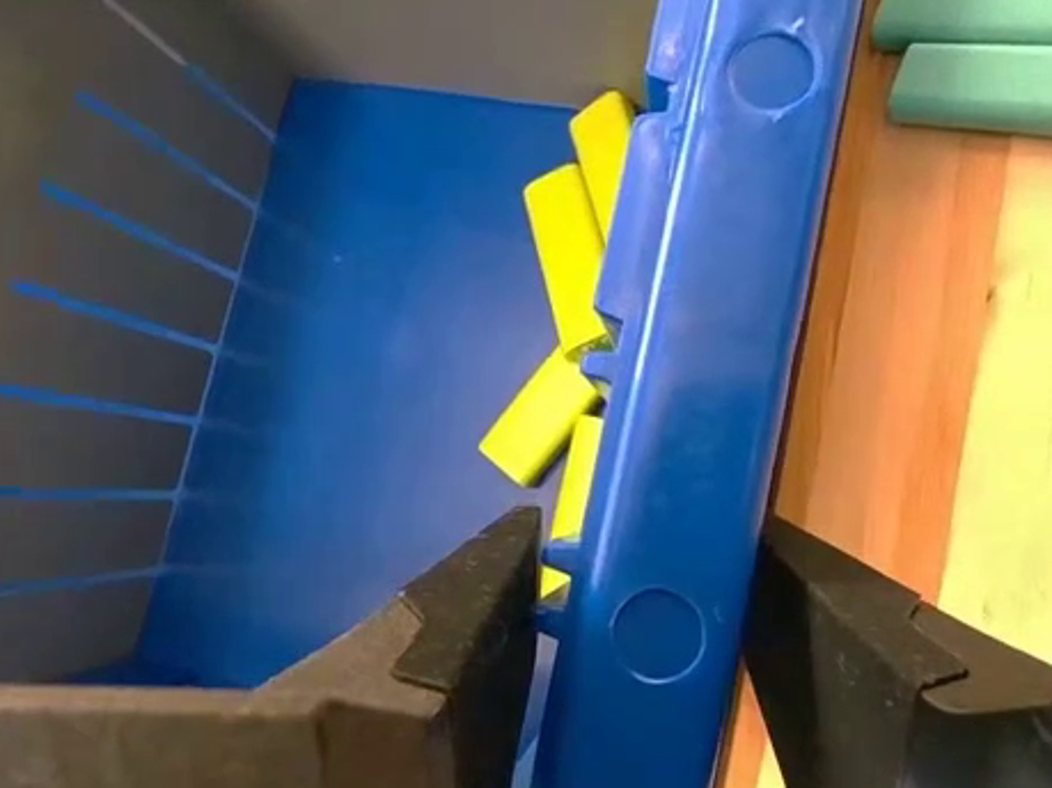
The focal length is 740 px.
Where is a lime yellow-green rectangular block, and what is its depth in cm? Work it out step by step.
Location: (528, 436)
Endpoints: (516, 398), (567, 437)
Apparent span = sqrt((567 - 516)^2 + (437 - 398)^2) = 64 px
Real span ≈ 2.3 cm
Distance = focal length * real span / apparent span = 740 * 2.3 / 64 = 26.6 cm
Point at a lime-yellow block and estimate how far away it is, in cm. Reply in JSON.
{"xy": [558, 200], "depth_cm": 26.9}
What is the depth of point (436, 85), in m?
0.295
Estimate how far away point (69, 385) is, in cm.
24.8
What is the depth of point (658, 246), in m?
0.084
